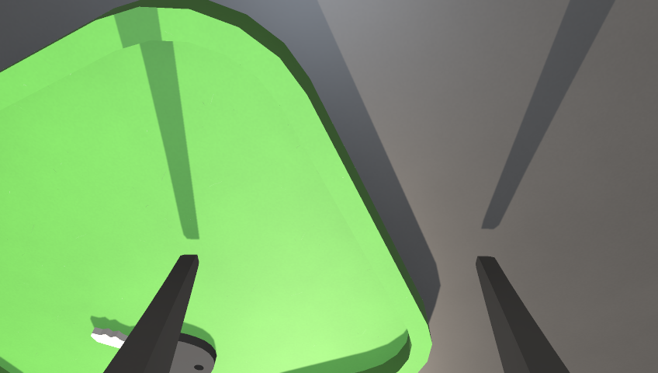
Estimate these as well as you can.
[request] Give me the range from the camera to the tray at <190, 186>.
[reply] 138 mm
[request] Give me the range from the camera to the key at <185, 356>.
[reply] 183 mm
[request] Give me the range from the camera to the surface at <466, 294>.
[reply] 166 mm
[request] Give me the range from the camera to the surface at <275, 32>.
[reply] 113 mm
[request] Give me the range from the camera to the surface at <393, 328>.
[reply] 174 mm
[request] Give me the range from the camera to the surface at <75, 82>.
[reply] 119 mm
